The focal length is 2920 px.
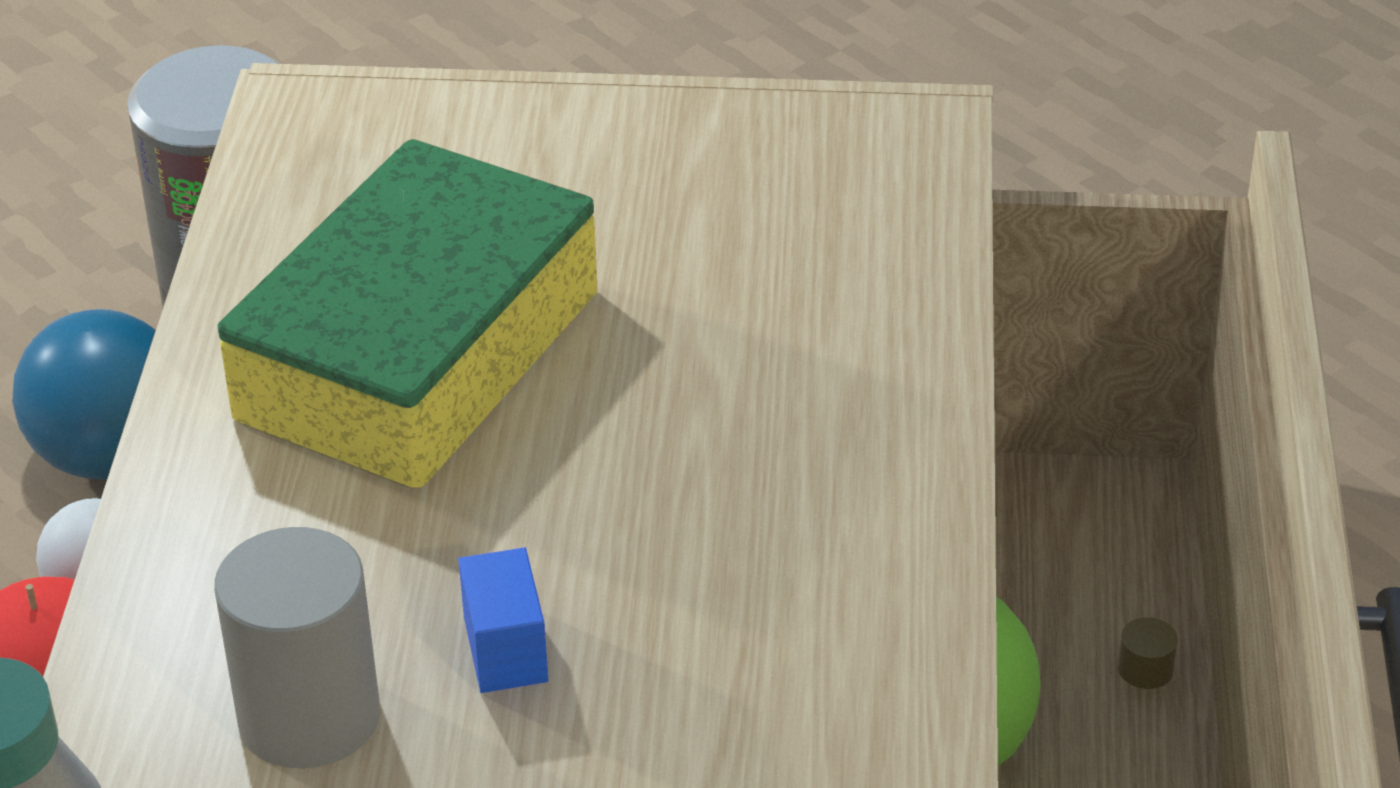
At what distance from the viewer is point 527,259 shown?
921 millimetres

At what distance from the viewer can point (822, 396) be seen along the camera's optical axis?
3.053ft

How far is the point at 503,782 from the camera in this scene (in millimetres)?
810

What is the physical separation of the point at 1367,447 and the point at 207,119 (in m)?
0.47

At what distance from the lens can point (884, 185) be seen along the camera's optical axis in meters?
1.01

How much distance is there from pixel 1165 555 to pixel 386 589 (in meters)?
0.36

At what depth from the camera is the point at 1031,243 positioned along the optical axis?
1.08 m

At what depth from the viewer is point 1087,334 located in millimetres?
1106

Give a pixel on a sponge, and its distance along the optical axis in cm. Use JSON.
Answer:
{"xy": [410, 311], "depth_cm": 90.3}

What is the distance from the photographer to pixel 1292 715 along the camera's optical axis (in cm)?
87.7

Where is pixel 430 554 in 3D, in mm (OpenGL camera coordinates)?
(-81, -48, -879)

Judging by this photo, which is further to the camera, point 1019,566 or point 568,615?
point 1019,566

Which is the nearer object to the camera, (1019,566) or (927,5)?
(1019,566)

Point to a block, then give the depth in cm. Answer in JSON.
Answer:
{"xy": [503, 620], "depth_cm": 82.2}

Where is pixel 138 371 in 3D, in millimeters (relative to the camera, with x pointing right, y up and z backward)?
(-216, 9, -1119)

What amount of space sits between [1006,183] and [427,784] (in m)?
0.57

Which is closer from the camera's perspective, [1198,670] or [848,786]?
[848,786]

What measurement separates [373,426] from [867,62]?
53.5 cm

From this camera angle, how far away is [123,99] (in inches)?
53.19
